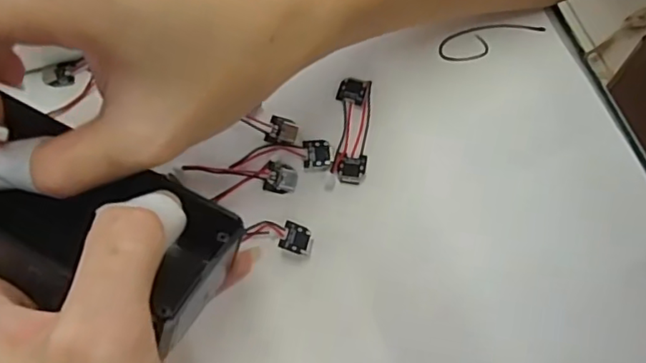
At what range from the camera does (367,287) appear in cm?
23.3

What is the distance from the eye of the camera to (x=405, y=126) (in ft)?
0.834

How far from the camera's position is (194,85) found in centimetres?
16.9

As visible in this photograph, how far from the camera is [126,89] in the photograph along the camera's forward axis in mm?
164

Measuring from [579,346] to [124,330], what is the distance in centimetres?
16.8

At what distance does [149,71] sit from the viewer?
16.1 centimetres

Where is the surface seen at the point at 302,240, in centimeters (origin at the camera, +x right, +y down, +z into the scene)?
(-0.8, 2.4, 23.9)

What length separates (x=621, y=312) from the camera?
8.65 inches

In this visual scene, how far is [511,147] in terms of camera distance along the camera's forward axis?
0.817 ft

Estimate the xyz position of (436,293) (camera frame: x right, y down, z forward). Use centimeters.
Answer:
(4.6, 4.5, 22.9)

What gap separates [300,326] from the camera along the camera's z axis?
0.751 ft

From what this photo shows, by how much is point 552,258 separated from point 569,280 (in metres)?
0.011

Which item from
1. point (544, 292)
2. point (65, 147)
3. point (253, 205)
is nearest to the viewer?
point (65, 147)

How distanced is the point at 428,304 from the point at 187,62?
13.2cm

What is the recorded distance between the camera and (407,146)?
25.1cm

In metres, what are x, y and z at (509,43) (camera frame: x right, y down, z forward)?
(0.092, -0.068, 0.270)

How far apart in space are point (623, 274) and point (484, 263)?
2.27 inches

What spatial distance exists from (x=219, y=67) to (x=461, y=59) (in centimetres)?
13.7

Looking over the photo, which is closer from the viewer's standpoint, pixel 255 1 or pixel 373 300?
pixel 255 1

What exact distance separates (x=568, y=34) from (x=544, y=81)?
34 mm

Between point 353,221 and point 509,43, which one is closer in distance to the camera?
point 353,221

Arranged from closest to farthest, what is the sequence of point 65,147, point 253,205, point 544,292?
point 65,147 → point 544,292 → point 253,205

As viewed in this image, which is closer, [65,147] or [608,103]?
[65,147]
